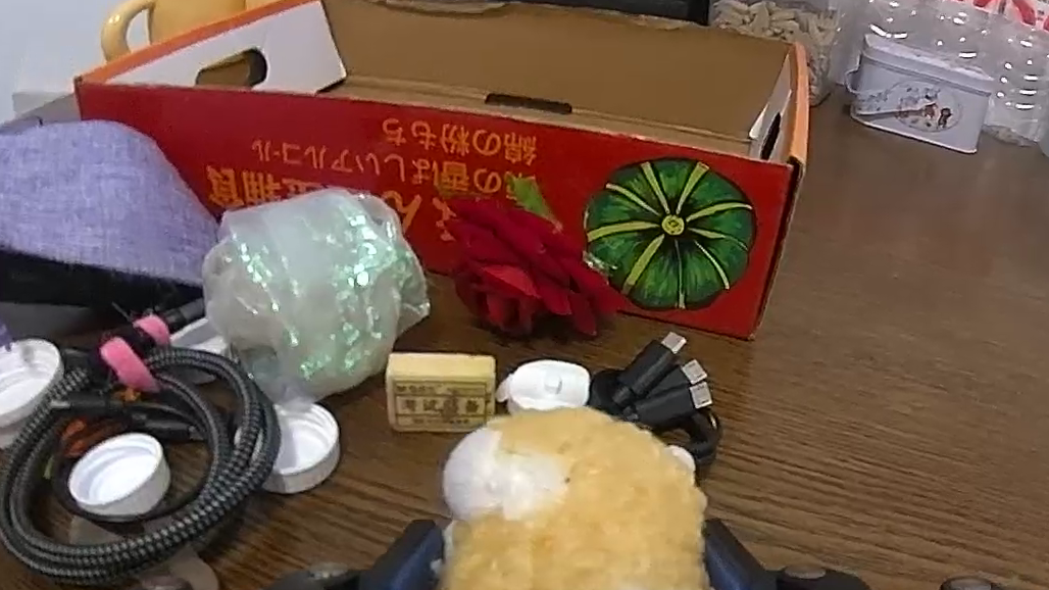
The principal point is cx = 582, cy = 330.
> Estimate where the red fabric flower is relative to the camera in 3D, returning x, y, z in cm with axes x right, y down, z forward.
[-1.2, -2.5, 24.1]
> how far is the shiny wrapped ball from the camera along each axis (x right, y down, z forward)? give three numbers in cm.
[-6.9, -1.8, 20.3]
